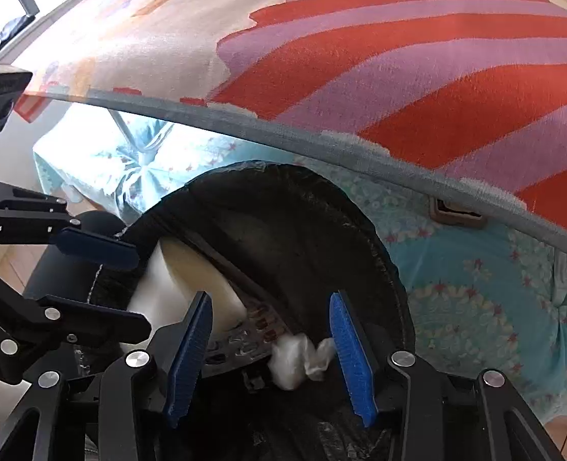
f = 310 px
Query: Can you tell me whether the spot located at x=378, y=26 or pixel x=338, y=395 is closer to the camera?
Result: The spot located at x=378, y=26 is closest.
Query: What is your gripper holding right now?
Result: My gripper isn't holding anything.
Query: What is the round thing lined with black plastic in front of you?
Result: It looks like a trash bin with a black bag in it.
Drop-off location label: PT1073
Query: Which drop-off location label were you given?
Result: The drop-off location label is PT1073.
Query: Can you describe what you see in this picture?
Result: Blue-tipped gripper fingers are above a bin lined with a black bag with some pale rubbish in it, next to a surface with a red and pink striped cover and a teal patterned cloth below.
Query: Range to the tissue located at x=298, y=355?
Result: 26.2 cm, roughly.
